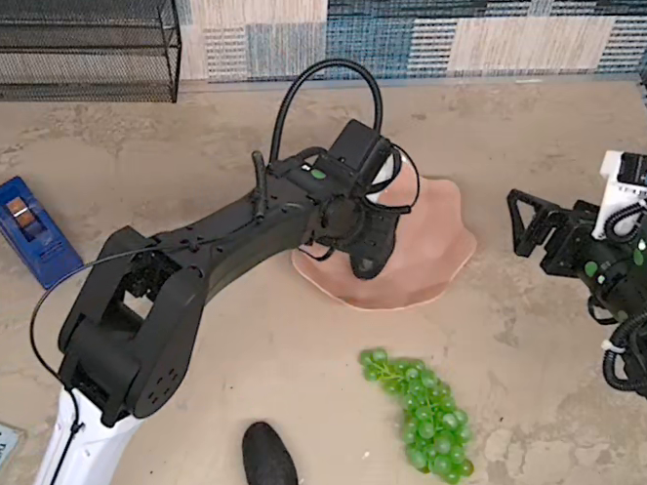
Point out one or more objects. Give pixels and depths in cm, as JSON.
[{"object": "dark avocado", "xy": [270, 472], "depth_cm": 79.7}, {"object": "green grape bunch", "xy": [438, 435], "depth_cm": 83.1}, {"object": "blue tape dispenser", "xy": [14, 208], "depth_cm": 99.5}]
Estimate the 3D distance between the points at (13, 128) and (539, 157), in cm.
83.0
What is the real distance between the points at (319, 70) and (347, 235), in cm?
19.3
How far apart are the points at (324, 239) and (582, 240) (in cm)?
29.7
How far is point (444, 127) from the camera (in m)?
1.200
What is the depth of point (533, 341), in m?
0.964
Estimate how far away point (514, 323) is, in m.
0.963
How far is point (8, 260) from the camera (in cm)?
102.9
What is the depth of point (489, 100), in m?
1.218
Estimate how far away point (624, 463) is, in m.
0.851
